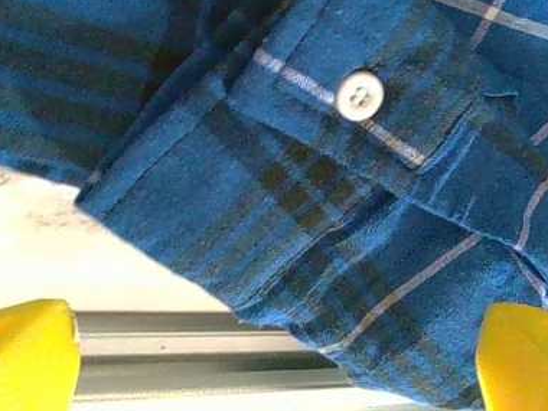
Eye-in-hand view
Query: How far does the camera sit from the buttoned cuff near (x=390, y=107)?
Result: 142 mm or so.
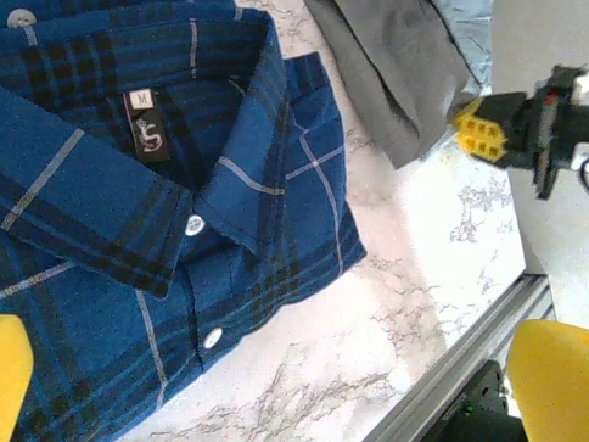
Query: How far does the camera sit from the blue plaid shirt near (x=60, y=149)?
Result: 181 mm or so.
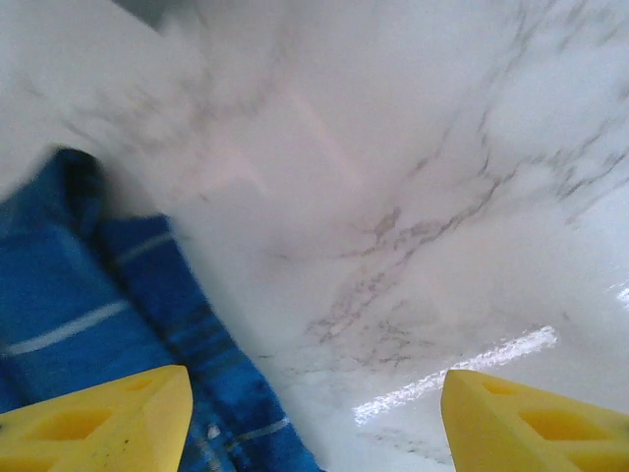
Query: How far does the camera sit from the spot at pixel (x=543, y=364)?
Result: 152 mm or so.
